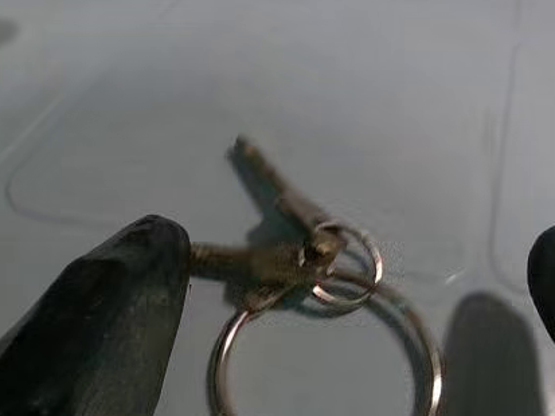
Between the keys at pixel [290, 251] and point [15, 142], the lens is nearest to the keys at pixel [290, 251].
Between point [511, 144] and the keys at pixel [290, 251], the distance is 0.074 m.
Depth-wise, point [385, 39] exceeds point [511, 144] by 0.032 m.
